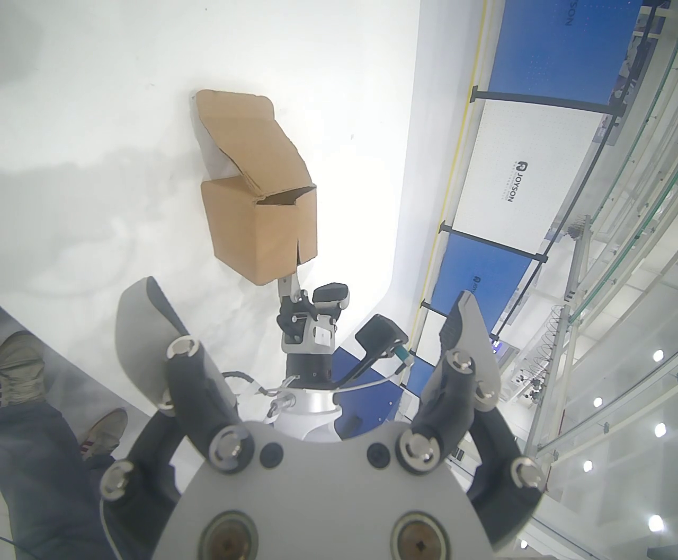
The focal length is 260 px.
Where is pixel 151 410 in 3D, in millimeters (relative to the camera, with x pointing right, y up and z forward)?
(-215, -159, 296)

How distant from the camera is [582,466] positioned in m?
4.591

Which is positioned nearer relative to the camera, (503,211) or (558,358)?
(503,211)

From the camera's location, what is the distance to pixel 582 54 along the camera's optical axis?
5.627ft

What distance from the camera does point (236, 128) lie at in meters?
0.218

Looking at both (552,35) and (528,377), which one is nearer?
(552,35)

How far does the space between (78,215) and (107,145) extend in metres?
0.056

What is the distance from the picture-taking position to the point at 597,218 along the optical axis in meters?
4.328

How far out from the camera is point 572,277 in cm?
479.1

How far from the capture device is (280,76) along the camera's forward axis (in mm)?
252

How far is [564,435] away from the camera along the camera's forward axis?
4712mm

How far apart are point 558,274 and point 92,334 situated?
673.0 cm

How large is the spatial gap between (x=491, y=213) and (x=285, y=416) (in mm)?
3248

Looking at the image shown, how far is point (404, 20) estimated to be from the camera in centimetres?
35.4

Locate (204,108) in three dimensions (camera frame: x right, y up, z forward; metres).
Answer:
(-0.103, 0.141, 0.203)

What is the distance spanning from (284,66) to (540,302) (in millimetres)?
6330

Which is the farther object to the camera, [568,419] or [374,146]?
[568,419]

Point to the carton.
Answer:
(253, 239)
